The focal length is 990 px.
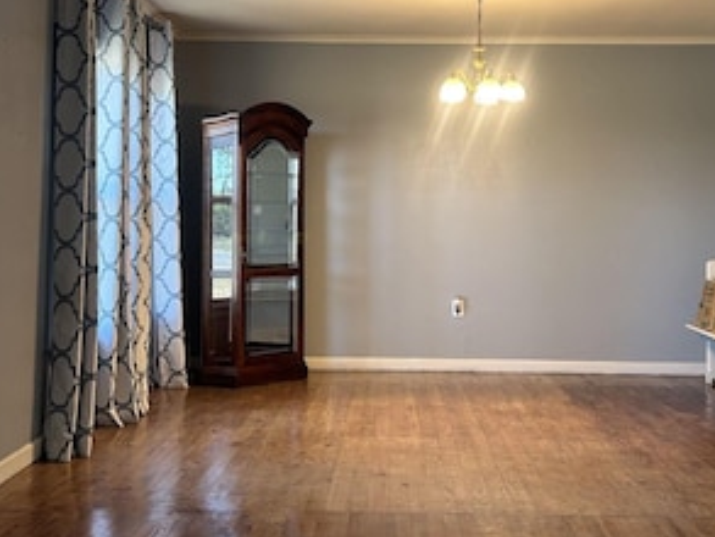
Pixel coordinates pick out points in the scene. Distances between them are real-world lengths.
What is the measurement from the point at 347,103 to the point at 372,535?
4.30 meters

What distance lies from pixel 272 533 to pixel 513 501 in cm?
104

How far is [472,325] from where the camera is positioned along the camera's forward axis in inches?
294

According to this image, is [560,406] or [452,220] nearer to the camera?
[560,406]

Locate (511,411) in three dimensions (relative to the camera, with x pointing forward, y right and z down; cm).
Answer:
(604, 93, 85)

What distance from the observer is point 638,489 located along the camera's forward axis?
14.2ft

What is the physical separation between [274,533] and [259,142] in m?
3.77

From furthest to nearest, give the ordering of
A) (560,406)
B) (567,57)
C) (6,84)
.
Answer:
(567,57), (560,406), (6,84)

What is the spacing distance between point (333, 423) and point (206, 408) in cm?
89

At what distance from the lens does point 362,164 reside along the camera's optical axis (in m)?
7.41

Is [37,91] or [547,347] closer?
[37,91]

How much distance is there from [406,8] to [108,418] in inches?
122

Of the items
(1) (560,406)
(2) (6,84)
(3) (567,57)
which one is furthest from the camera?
(3) (567,57)

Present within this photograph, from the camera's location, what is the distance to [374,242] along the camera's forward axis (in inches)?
293

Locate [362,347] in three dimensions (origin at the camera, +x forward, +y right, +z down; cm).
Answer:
(752, 4, 59)

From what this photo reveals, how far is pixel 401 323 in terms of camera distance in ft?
24.6

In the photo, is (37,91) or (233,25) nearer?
(37,91)

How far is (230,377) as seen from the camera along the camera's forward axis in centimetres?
690

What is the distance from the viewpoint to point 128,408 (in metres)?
5.72

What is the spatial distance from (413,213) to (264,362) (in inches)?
61.5

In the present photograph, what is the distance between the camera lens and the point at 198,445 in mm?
5127

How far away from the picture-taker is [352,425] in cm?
561

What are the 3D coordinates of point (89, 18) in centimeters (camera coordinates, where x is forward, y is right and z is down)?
(483, -133, -124)
